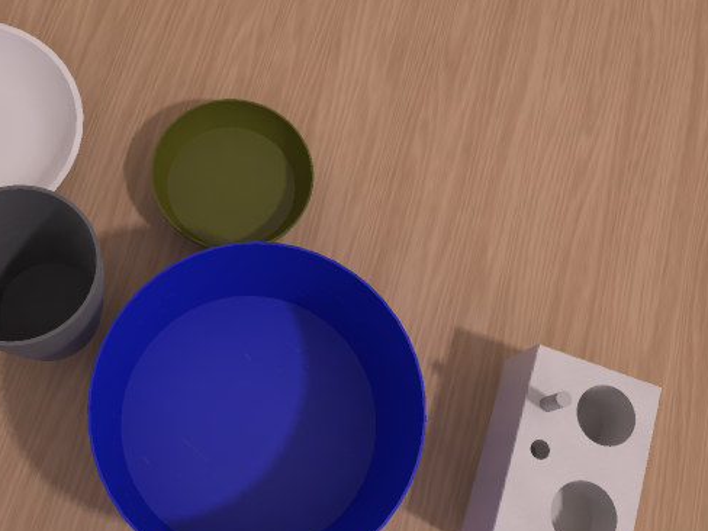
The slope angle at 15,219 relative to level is 85°.
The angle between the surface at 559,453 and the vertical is 90°.
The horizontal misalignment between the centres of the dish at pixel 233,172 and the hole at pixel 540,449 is 18 cm.
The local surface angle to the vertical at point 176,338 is 90°.
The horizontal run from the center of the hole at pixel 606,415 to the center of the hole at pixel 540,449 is 3 cm.
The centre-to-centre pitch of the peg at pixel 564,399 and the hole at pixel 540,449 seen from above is 2 cm.
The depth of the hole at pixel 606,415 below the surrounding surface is 3 cm.
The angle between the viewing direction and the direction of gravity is 19°.
